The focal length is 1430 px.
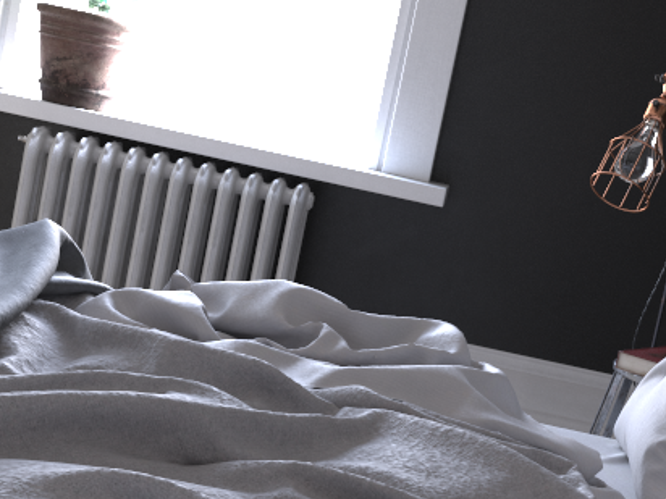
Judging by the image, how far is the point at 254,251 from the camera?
559 centimetres

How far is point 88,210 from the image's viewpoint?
17.9 ft

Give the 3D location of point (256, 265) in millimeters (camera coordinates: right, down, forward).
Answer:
(-269, 60, 5196)

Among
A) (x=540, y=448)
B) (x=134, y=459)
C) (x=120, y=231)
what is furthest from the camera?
(x=120, y=231)

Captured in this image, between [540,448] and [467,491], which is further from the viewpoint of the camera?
[540,448]

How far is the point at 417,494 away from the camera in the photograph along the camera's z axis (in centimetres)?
193

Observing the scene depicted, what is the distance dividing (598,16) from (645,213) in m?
0.76

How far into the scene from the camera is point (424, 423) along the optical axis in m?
2.17

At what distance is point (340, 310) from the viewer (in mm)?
2731

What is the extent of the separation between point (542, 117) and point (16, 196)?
1.94m

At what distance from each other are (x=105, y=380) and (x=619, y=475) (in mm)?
1069

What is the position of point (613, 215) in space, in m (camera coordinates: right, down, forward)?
(1.07, -0.13, 5.41)

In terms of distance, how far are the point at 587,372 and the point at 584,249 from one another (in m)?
0.48

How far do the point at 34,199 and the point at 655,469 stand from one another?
3418mm

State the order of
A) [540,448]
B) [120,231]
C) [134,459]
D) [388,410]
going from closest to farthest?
[134,459] → [388,410] → [540,448] → [120,231]

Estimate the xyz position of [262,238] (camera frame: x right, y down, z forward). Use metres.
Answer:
(-0.25, -0.04, 5.18)

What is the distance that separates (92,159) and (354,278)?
1.06m

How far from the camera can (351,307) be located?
5.56 meters

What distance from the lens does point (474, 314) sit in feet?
18.1

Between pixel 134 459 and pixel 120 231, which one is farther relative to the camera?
pixel 120 231

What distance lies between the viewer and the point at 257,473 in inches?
75.9

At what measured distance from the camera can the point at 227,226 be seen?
531 centimetres
